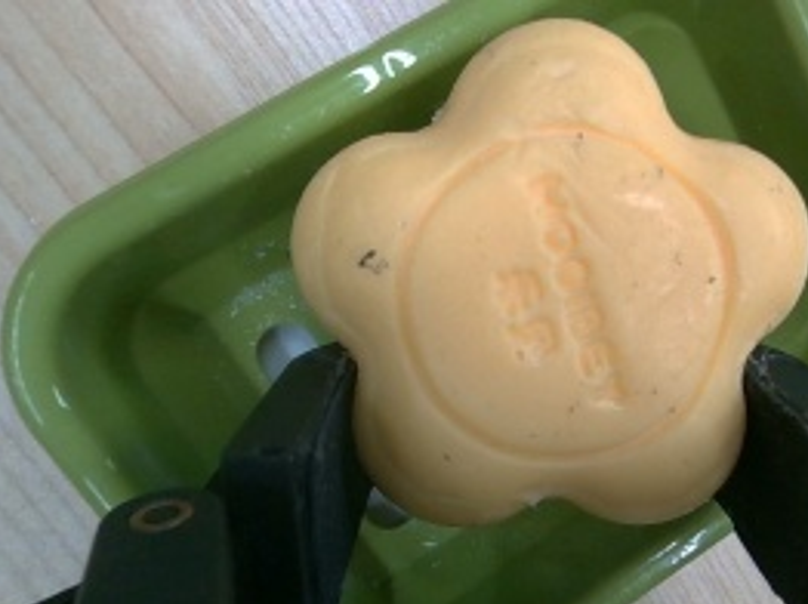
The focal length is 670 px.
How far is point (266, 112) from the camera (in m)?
0.087
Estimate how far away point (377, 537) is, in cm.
12.7
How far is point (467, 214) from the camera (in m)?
0.064
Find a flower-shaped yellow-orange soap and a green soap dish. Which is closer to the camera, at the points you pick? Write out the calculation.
Flower-shaped yellow-orange soap: pixel (553, 251), depth ~ 6.4 cm
Green soap dish: pixel (155, 291), depth ~ 10.8 cm
Comparison: 6.4 < 10.8
Closer: flower-shaped yellow-orange soap
